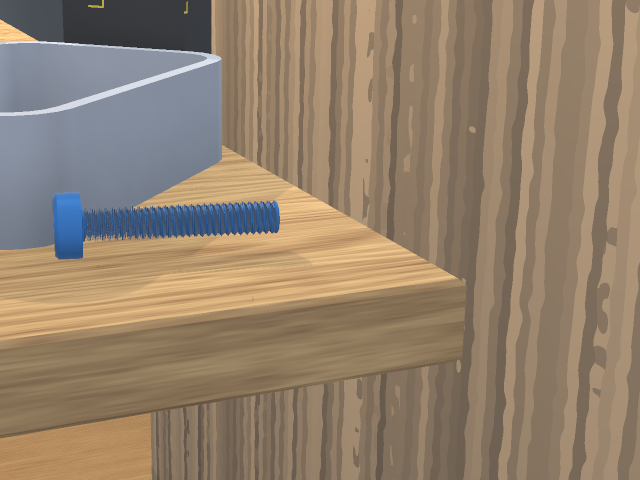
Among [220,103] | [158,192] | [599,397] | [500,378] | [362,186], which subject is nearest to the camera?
[158,192]

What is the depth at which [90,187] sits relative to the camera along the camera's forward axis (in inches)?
16.87

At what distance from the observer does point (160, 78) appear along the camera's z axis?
0.478m

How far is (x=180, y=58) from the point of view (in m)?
0.556

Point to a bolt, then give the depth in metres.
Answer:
(154, 222), 0.398 metres

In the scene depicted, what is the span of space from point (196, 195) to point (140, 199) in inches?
1.03

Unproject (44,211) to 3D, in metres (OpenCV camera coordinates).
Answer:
(-0.097, -0.010, 0.408)

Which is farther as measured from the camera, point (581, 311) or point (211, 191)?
point (581, 311)

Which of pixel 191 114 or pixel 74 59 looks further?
pixel 74 59

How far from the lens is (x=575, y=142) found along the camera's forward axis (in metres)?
0.615

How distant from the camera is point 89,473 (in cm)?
149.3

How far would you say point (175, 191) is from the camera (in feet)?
1.609

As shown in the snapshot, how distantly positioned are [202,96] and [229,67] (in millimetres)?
561

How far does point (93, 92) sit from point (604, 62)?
25.7 centimetres

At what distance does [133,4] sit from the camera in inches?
22.30

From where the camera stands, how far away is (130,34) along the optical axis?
571 mm

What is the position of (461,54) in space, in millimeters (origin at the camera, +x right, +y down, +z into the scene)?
(86, -113, 708)
